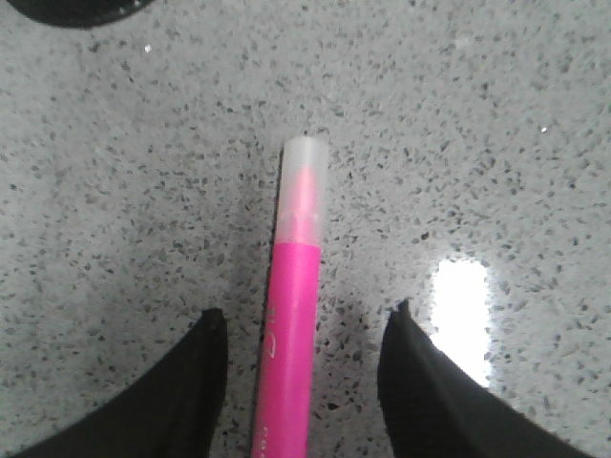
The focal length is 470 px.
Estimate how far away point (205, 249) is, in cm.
15.9
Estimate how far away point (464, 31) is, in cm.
17.1
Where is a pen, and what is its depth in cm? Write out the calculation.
Location: (291, 334)
Edge pixels: (266, 296), (317, 299)
Size in pixels = sqrt((317 - 266)^2 + (299 - 296)^2) = 51 px
Physical size: about 1.6 cm
Distance from the camera = focal length * physical size / size in pixels = 470 * 1.6 / 51 = 14.7 cm
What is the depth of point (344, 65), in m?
0.171
